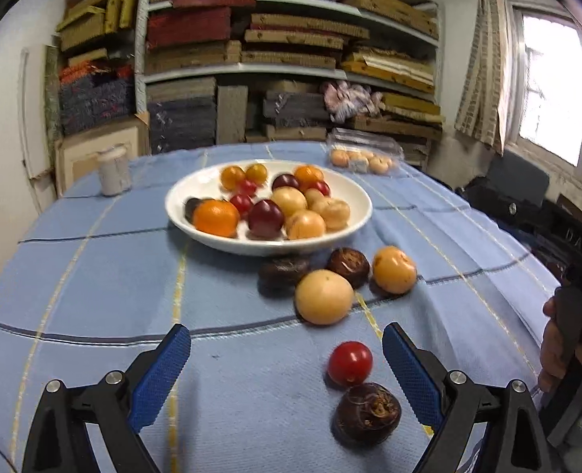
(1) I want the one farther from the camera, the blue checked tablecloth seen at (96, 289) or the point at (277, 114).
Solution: point at (277, 114)
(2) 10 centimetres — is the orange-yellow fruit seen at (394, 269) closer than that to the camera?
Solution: No
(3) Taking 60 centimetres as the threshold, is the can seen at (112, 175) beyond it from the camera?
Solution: No
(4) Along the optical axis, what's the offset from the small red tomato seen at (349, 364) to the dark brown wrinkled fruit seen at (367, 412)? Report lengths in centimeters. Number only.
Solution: -2.5
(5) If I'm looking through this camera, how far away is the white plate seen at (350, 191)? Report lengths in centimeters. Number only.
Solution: 35.1
